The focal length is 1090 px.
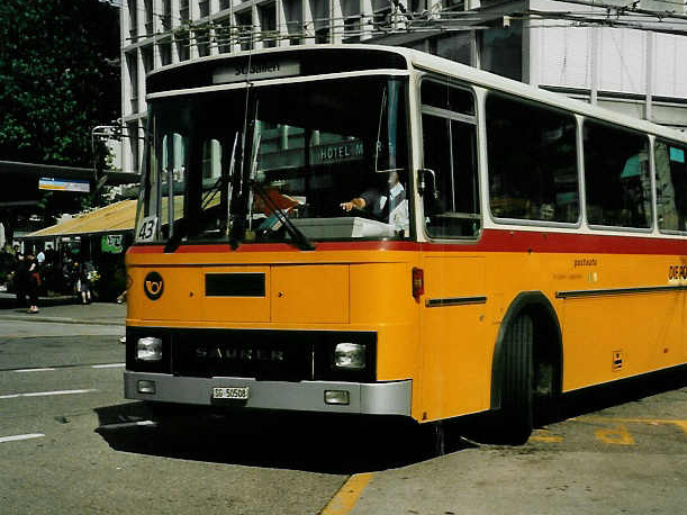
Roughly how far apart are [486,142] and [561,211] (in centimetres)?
146

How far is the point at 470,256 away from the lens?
25.4 feet

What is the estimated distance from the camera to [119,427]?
942 centimetres

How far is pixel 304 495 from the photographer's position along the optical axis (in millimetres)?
6695

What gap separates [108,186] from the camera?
144 feet

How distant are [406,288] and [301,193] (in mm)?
990

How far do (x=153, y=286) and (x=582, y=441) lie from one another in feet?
11.7

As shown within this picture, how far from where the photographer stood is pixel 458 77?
25.5ft

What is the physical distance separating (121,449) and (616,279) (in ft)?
15.8

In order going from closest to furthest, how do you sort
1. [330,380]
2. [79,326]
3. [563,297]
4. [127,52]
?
1. [330,380]
2. [563,297]
3. [79,326]
4. [127,52]

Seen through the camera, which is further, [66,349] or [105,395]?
[66,349]

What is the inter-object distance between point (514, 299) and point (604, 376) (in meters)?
2.12

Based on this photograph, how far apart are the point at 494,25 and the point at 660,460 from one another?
20.2 m

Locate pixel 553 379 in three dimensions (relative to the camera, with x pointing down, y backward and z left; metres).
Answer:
(1.01, -8.94, -1.73)

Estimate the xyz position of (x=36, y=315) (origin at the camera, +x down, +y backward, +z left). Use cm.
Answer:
(149, -2859, 791)

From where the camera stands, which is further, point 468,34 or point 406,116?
point 468,34

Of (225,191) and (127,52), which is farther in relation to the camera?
(127,52)

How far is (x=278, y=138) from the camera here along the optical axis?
24.8ft

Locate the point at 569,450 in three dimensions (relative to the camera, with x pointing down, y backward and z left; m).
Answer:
(1.46, -8.18, -1.71)

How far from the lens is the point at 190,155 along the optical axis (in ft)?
26.0

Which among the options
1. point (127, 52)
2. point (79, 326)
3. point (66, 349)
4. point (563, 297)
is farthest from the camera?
point (127, 52)

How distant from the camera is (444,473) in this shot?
733cm

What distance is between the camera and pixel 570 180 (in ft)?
30.8
